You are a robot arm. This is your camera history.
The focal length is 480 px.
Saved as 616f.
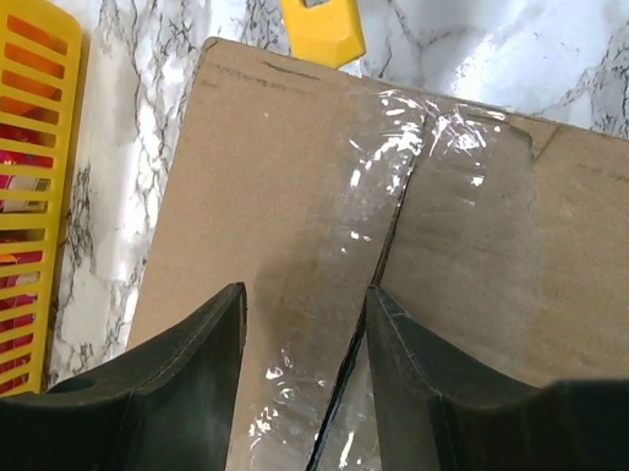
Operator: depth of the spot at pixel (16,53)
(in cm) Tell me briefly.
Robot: Its depth is about 26.7 cm.
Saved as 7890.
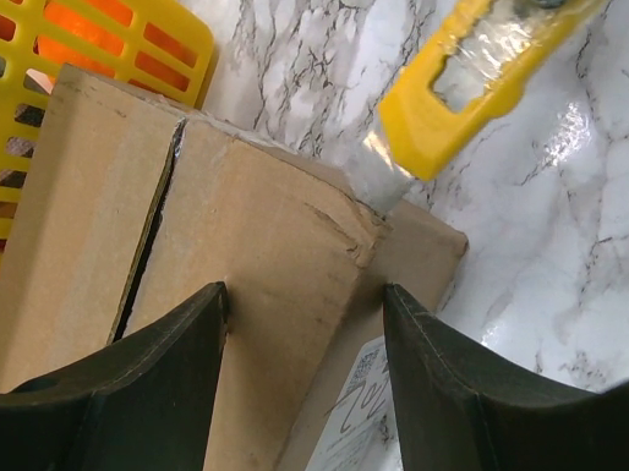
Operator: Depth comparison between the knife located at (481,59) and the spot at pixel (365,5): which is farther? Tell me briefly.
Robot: The spot at pixel (365,5), it's more distant.
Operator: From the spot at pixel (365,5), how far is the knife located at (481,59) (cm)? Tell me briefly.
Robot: Just about 16.3 cm.
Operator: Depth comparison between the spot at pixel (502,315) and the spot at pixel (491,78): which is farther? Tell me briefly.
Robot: Farther: the spot at pixel (502,315)
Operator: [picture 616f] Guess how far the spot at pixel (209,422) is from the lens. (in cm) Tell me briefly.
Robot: Roughly 9.8 cm.
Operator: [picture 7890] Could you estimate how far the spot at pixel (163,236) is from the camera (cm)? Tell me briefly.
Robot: It's about 16.5 cm away.
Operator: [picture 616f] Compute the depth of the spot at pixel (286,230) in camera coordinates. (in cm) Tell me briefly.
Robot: 15.3 cm from the camera.
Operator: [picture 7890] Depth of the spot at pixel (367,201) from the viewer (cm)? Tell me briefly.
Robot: The spot at pixel (367,201) sits about 12.8 cm away.
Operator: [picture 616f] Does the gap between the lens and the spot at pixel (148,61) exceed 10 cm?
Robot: yes
